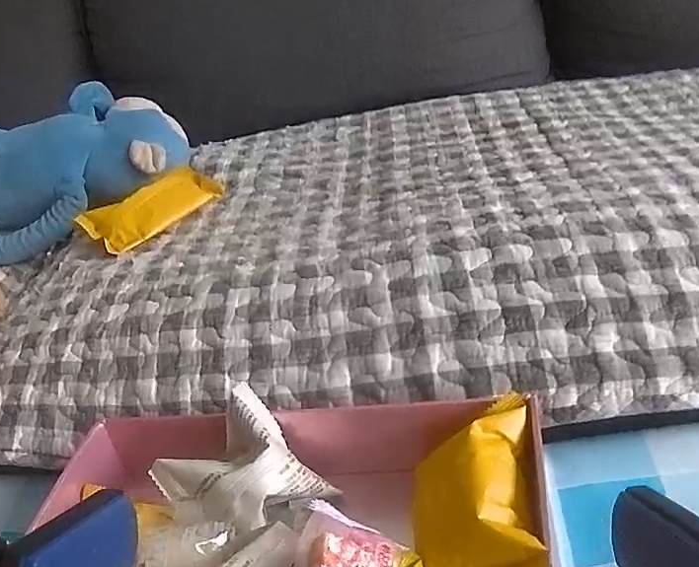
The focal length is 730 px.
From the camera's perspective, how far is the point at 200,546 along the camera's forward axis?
30.8 centimetres

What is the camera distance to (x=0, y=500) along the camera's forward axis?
0.43 metres

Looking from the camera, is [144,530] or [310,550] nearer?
[310,550]

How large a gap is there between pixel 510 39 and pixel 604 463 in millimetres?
621

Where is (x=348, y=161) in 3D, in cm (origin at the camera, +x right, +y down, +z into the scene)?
(-0.2, -12.1, 72.2)

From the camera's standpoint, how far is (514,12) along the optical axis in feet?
2.77

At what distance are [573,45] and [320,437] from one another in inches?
26.13

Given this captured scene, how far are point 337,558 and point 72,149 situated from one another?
1.906 feet

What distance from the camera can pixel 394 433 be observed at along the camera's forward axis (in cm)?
38.1

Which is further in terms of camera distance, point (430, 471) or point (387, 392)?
point (387, 392)

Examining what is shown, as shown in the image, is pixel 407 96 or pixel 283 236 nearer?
pixel 283 236

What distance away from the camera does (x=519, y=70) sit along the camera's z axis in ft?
2.80

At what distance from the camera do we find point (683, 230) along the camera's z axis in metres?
0.43

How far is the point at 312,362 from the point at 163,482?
4.67 inches

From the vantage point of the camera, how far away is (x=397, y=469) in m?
0.39

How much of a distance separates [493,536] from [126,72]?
784 millimetres

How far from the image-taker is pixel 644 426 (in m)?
0.39

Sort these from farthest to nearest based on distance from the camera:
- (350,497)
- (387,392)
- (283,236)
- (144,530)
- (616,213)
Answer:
1. (283,236)
2. (616,213)
3. (387,392)
4. (350,497)
5. (144,530)

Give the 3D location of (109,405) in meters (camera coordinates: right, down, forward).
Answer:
(-0.154, 0.077, 0.449)

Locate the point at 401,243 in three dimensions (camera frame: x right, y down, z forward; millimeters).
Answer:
(34, -27, 490)

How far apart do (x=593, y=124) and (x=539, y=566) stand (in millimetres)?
500

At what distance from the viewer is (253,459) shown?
1.158 ft

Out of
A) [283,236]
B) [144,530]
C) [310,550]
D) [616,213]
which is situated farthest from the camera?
[283,236]
